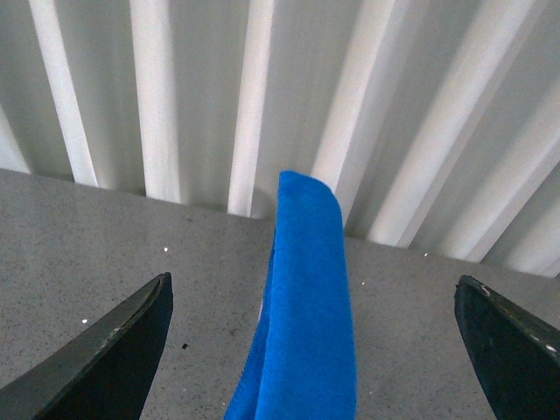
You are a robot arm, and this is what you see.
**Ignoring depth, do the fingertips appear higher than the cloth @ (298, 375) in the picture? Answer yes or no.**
Yes

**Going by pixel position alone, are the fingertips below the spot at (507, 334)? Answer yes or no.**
No

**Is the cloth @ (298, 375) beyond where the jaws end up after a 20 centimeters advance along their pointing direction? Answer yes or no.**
No

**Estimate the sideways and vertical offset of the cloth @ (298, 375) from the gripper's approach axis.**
Right: 0.7 centimeters, down: 18.5 centimeters

